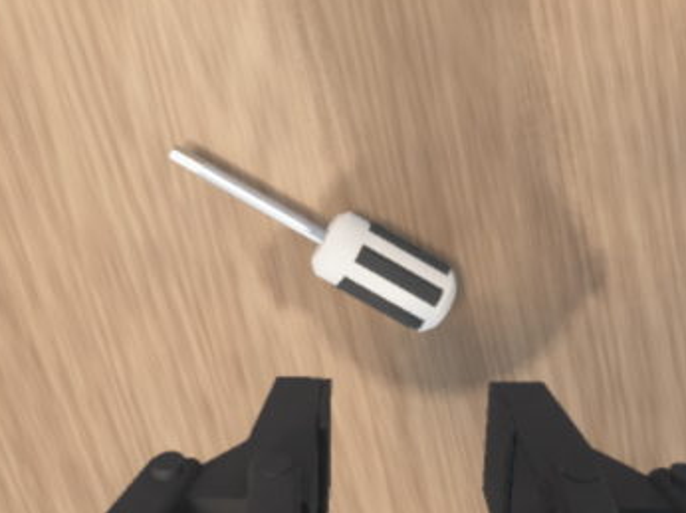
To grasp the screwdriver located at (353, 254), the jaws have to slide left.
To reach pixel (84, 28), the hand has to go left.
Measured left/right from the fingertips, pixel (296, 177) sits 3.1 centimeters to the left.
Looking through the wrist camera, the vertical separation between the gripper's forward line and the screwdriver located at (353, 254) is 1.3 centimeters up.
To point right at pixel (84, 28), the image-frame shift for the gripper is up.
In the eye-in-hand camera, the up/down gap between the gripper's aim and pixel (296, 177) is 3.2 centimeters up.
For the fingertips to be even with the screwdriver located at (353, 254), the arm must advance 7.2 centimeters.
